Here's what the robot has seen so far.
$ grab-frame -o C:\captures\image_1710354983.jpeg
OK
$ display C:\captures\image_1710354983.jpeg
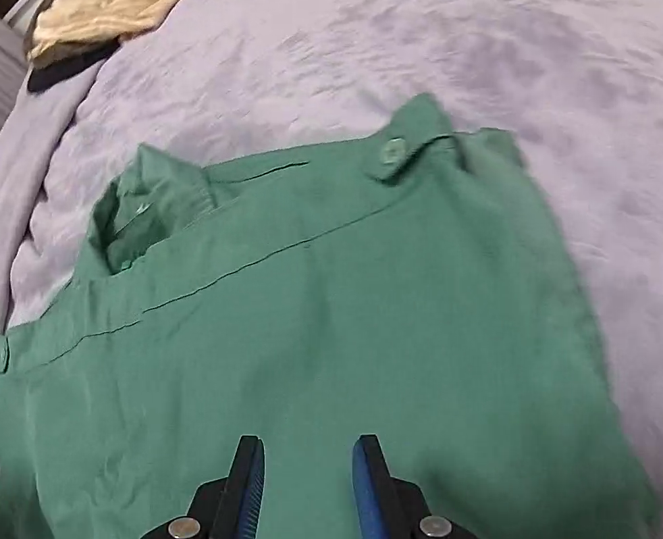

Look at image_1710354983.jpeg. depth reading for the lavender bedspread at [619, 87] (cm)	19.9
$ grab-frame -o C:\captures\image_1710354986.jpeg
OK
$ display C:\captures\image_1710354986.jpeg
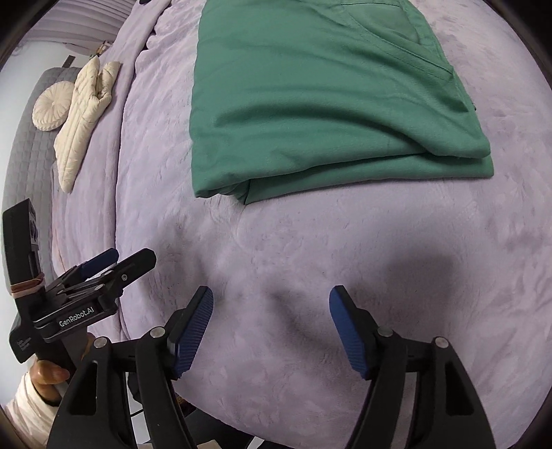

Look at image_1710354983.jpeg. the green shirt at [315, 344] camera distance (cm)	21.6
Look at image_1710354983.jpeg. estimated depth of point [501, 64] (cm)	25.8
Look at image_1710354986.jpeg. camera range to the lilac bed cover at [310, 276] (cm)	15.3
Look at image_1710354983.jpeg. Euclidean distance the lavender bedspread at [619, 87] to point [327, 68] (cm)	23.7
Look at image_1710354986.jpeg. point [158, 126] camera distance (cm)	25.6
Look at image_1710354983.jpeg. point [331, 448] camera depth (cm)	19.0
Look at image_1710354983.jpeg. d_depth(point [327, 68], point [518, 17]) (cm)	7.5
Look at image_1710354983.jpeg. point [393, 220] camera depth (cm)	21.5
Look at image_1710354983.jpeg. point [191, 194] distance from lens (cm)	28.7
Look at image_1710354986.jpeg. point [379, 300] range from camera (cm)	12.8
